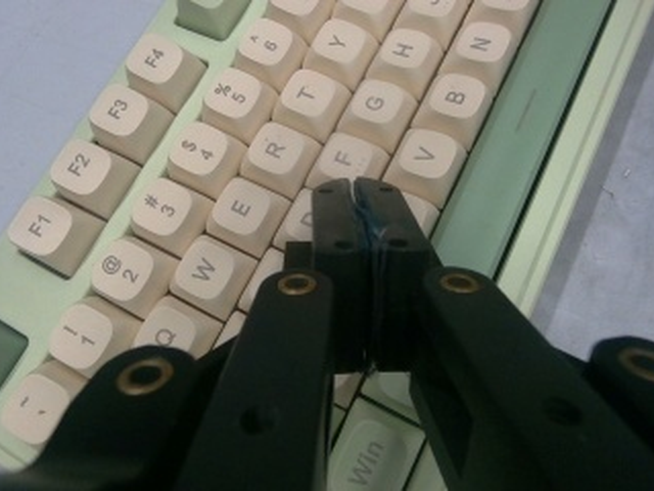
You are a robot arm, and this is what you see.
How far away from the viewer does the spot at (41, 377) sit? Reply in plain English.
The spot at (41, 377) is at a depth of 10.7 centimetres.

does the spot at (56, 444) sit closer to the lens than the spot at (172, 103) does
Yes or no?
Yes.

Along the viewing direction, how far away is the spot at (256, 260)? Reply in plain English.
The spot at (256, 260) lies at roughly 11.7 centimetres from the camera.

Tell me the distance from the camera to the spot at (182, 170). Reply in plain English.
The camera depth at the spot at (182, 170) is 12.0 centimetres.

Checking: how far is the spot at (244, 125) from my camera right now? Reply in plain English.
From the viewpoint of this photo, the spot at (244, 125) is 12.4 centimetres away.

What's the depth of the spot at (438, 248) in this frame? Reply in plain English.
From where the picture was taken, the spot at (438, 248) is about 10.9 centimetres away.

